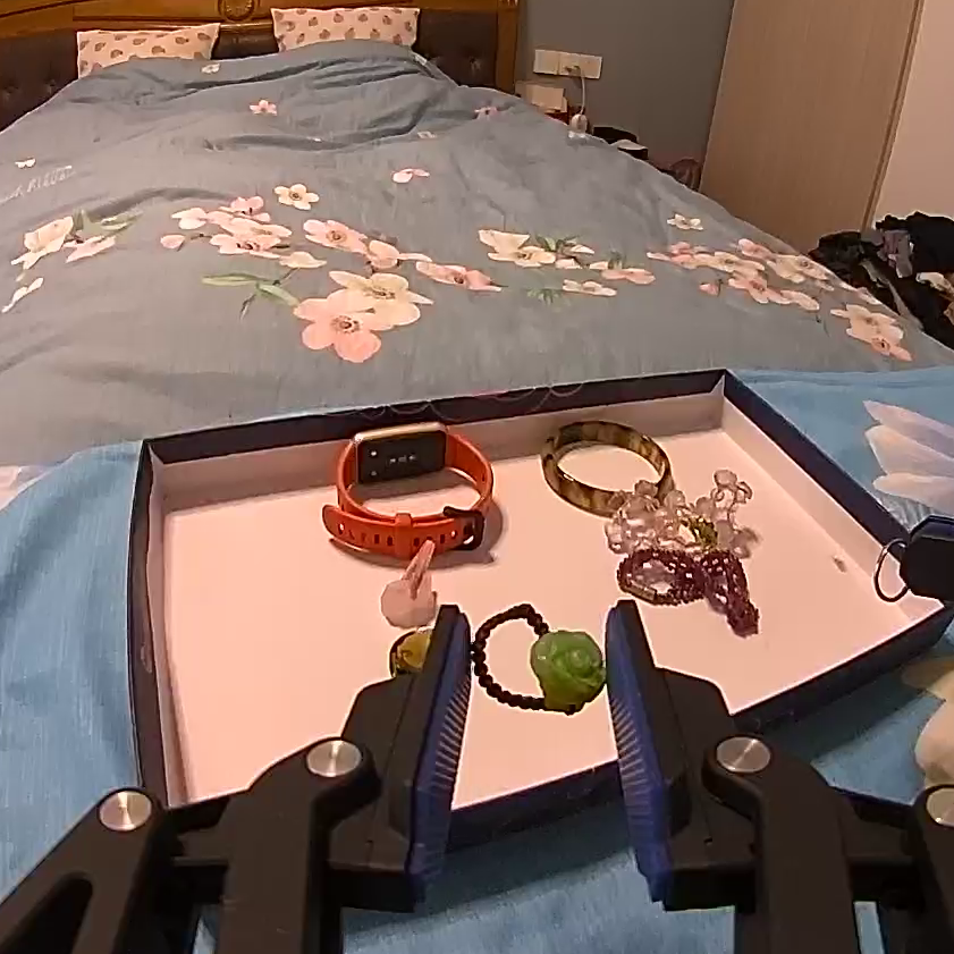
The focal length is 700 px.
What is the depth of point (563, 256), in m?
0.87
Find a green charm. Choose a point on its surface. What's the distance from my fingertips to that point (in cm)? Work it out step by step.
Where the fingertips would meet: at (533, 629), depth ≈ 13.1 cm
Green charm: at (567, 659), depth ≈ 12.2 cm
Ahead = object depth - fingertip depth = 12.2 - 13.1 = -0.9 cm
Right of the fingertips ≈ 0.6 cm
Down from the fingertips ≈ 0.3 cm
Distance = √(ahead² + right² + down²) = √((-0.9)² + 0.6² + 0.3²) = 1.1 cm
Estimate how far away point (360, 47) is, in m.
1.67
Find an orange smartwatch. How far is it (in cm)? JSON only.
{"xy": [415, 449], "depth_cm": 30.1}
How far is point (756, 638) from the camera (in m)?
0.26
